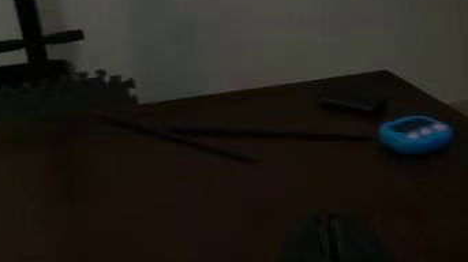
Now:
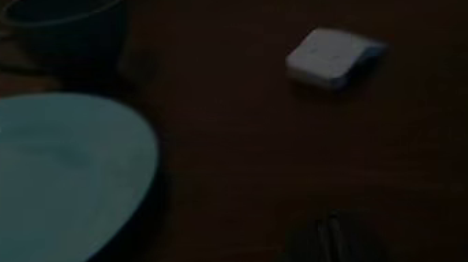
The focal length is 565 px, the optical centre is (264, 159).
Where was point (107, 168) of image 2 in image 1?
out of view
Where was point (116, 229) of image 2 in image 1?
out of view
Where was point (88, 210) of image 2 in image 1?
out of view
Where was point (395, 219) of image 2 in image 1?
out of view
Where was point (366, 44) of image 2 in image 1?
out of view
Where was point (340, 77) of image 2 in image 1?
out of view
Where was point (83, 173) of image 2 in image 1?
out of view
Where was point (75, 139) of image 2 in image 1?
out of view
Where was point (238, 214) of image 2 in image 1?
out of view
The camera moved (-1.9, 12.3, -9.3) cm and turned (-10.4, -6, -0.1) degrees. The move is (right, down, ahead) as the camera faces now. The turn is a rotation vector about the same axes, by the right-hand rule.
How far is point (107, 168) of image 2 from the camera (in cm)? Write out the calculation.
Same point in image 1: out of view, so can't triangulate
Depth by eye ≈ 32.1 cm
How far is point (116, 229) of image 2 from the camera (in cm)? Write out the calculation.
Same point in image 1: out of view, so can't triangulate
Depth by eye ≈ 26.1 cm
